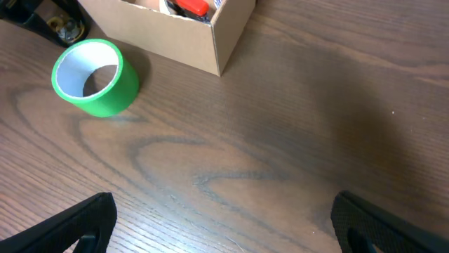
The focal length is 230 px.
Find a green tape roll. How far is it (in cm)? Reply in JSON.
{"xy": [94, 53], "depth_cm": 30.3}
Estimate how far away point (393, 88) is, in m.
0.294
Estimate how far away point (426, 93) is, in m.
0.289
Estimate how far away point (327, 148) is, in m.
0.275
